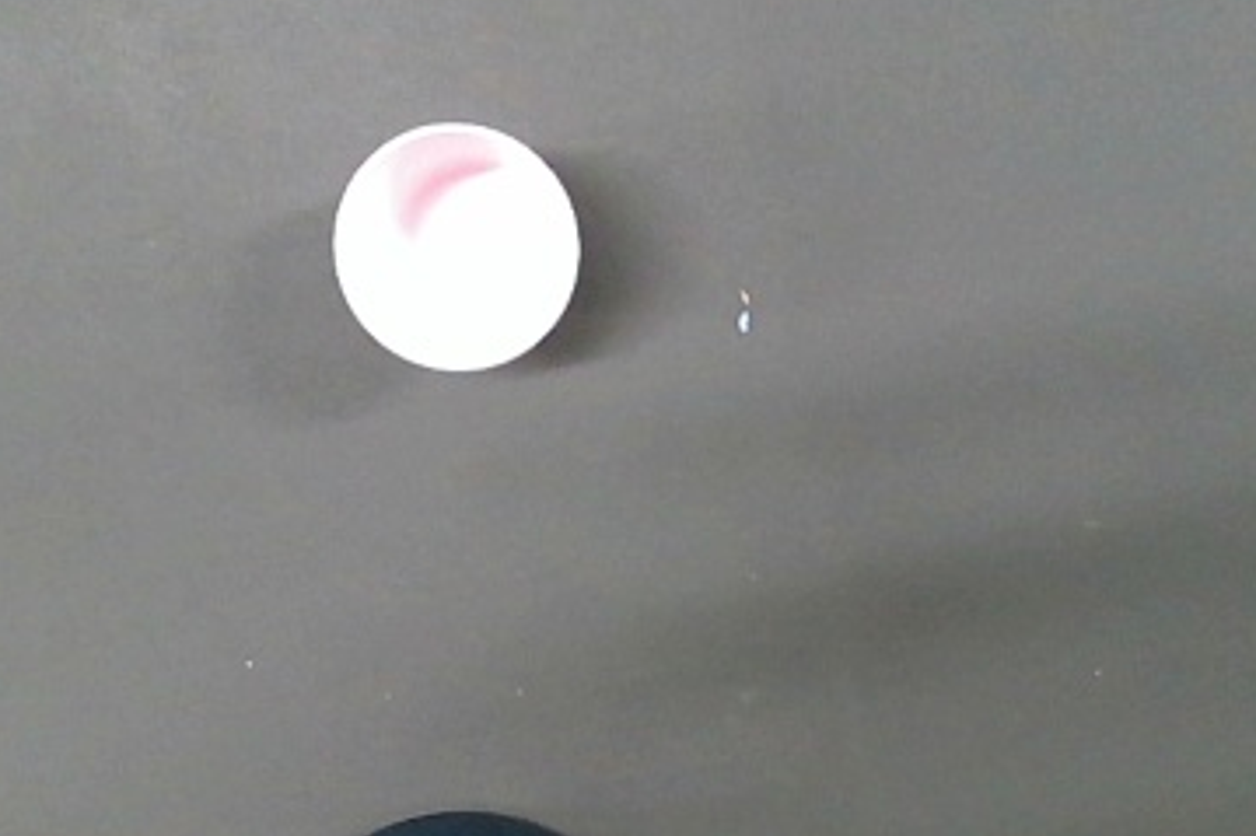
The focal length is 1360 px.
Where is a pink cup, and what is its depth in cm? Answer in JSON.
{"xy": [456, 253], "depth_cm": 48.2}
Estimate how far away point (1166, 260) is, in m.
0.510
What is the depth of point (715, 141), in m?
0.492
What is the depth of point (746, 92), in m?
0.487
